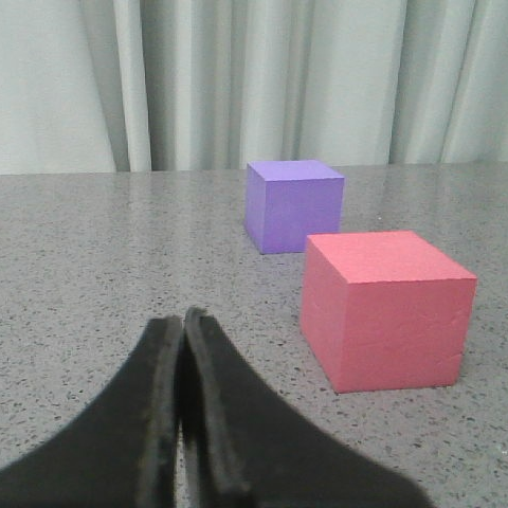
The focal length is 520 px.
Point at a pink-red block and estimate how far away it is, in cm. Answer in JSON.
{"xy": [385, 314], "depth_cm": 23.7}
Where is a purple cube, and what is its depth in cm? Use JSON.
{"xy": [293, 196], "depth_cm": 39.0}
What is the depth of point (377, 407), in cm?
24.0
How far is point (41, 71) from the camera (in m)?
0.60
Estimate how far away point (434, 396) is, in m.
0.25
